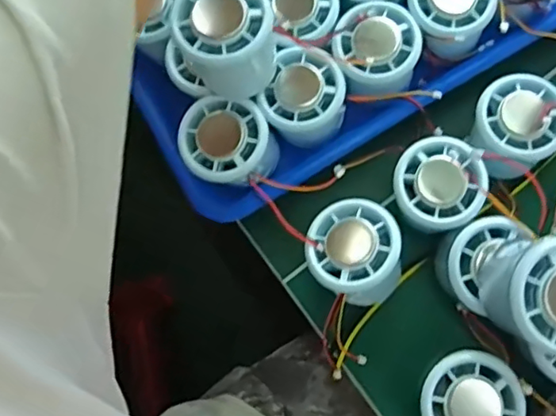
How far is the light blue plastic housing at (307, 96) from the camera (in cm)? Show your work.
Opposite edges: (300, 45), (300, 147)
True size ~ 6.8 cm
Apparent size = 147 - 45 = 102 px
Focal length ~ 570 px
Distance from the camera = focal length * true size / apparent size = 570 * 6.8 / 102 = 38.0 cm
